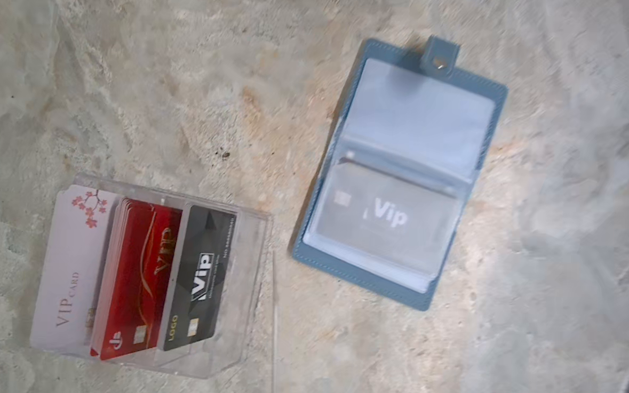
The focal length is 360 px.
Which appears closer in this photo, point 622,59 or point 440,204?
point 440,204

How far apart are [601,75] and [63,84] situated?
15.59 inches

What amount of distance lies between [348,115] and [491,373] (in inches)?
7.87

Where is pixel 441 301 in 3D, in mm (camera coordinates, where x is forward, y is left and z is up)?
(266, -90, -72)

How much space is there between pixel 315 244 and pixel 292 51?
5.33 inches

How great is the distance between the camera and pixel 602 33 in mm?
288

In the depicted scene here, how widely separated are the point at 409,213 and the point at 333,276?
0.068m

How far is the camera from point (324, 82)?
0.275 metres

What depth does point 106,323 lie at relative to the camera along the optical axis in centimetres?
18.7

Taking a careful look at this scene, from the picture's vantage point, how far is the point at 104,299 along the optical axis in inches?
7.43

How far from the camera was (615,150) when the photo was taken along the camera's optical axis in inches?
11.09

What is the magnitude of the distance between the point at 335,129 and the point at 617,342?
0.793 ft

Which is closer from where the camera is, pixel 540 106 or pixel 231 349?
pixel 231 349

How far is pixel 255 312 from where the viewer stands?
25.8cm

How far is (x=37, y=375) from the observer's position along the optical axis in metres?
0.246

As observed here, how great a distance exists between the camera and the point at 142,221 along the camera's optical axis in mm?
203

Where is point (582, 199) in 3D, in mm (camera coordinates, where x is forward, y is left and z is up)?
(278, -186, -4)

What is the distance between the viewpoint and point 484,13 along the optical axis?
28.5cm

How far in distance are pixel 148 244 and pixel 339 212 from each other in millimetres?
129

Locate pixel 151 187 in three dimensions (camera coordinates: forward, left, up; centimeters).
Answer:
(26.1, 12.6, 0.6)

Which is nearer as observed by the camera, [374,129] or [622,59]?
[374,129]
